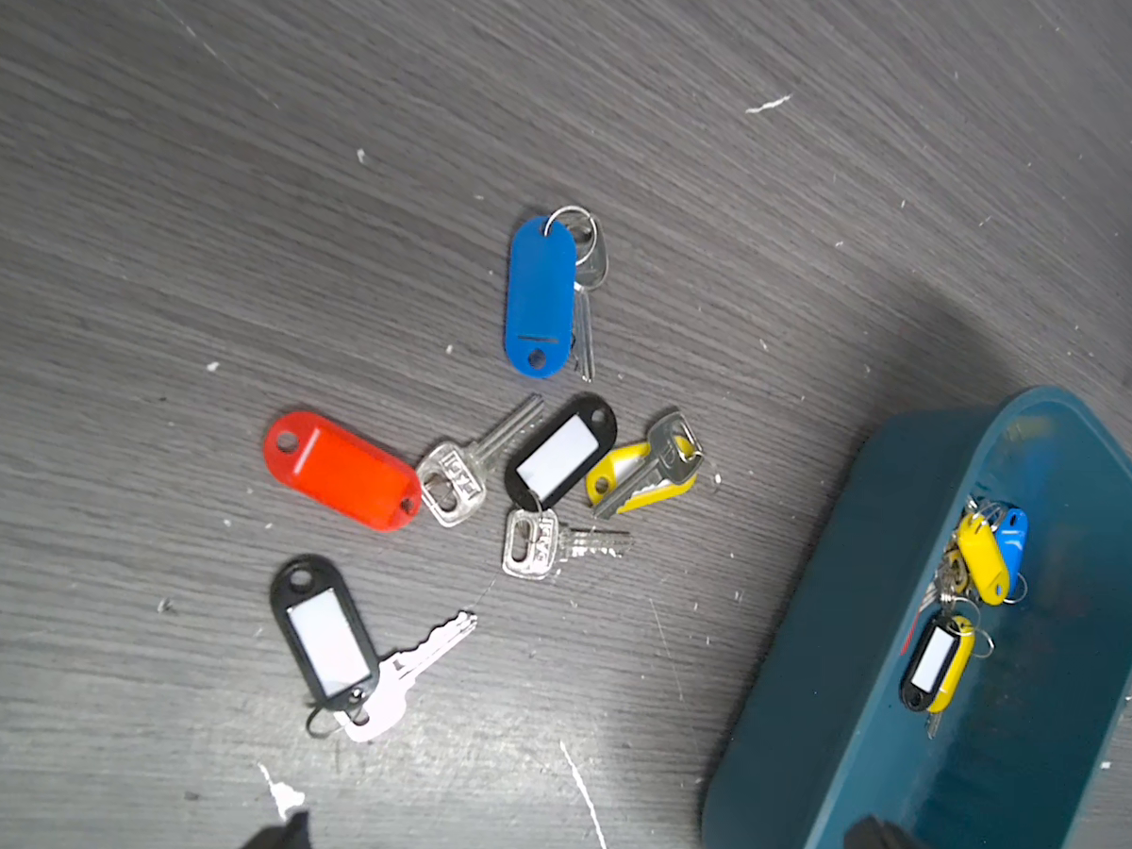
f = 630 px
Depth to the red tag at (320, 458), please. 19.2 centimetres.
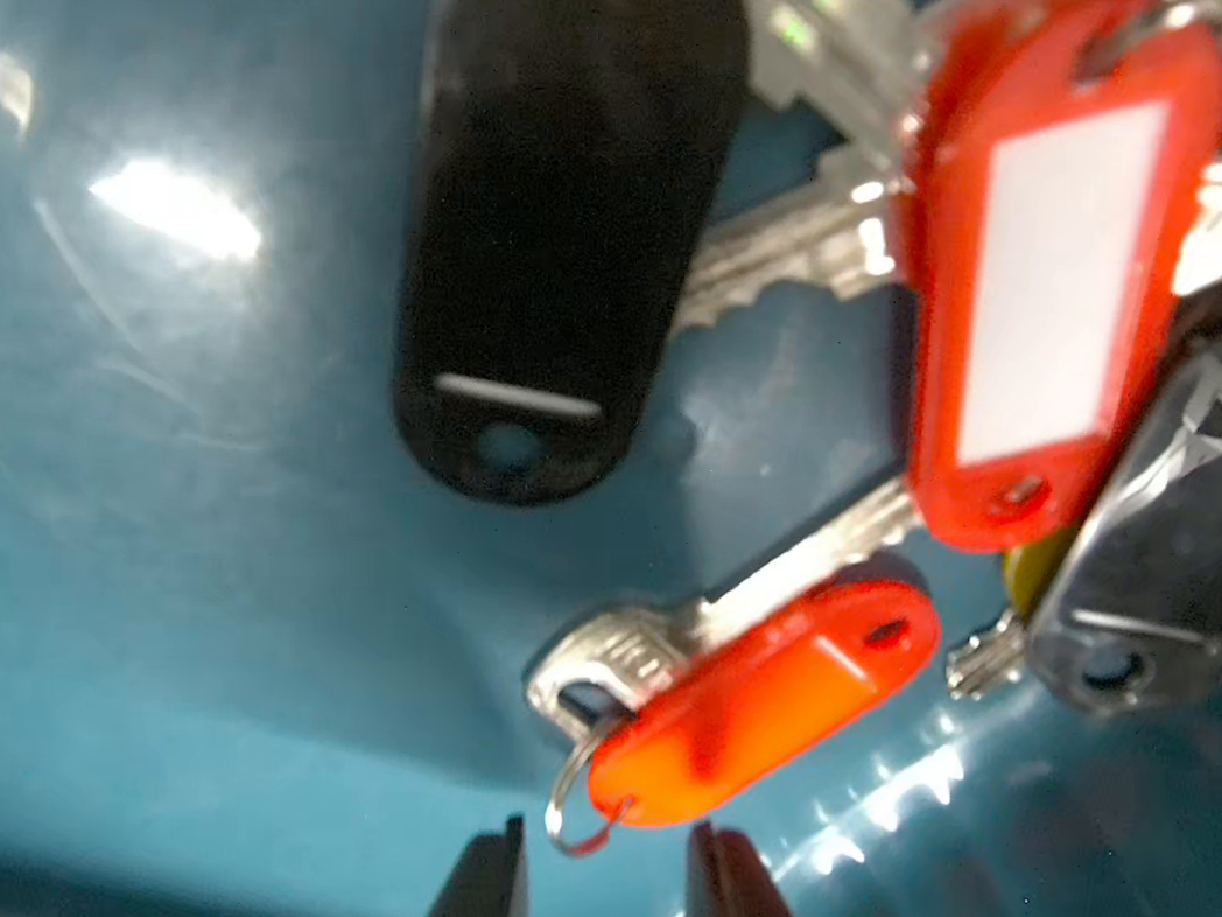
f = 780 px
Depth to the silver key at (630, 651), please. 8.9 centimetres.
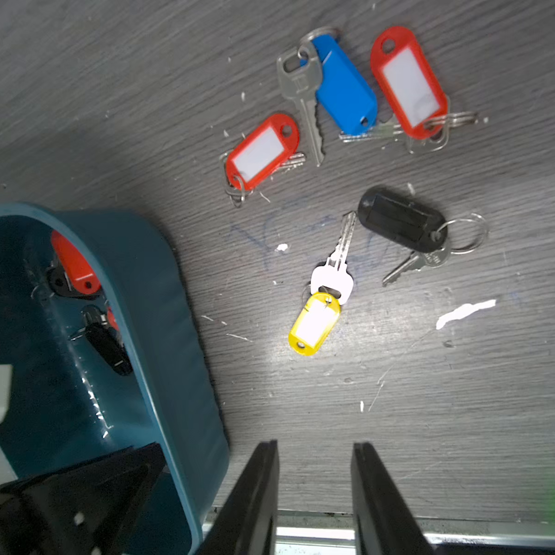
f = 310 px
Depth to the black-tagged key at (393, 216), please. 16.7 centimetres.
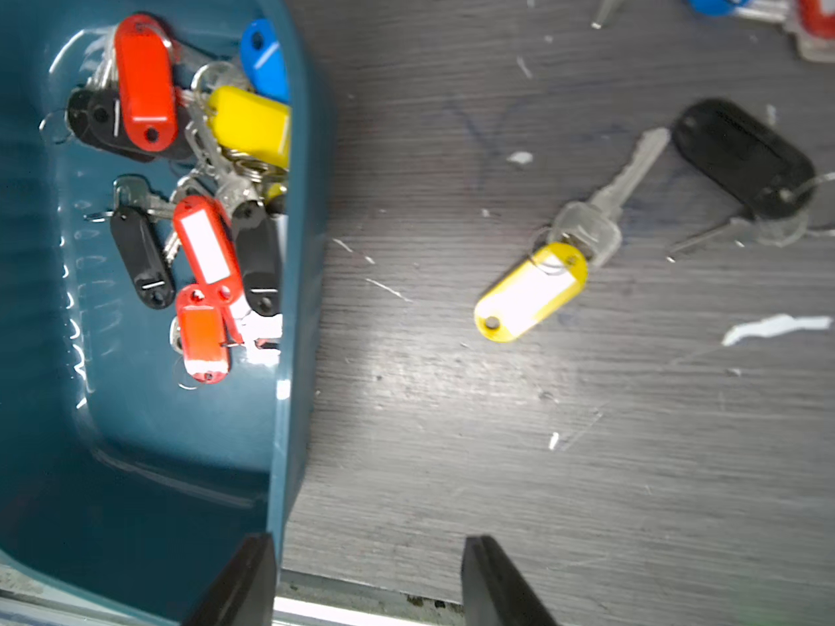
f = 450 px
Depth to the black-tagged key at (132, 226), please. 20.4 centimetres.
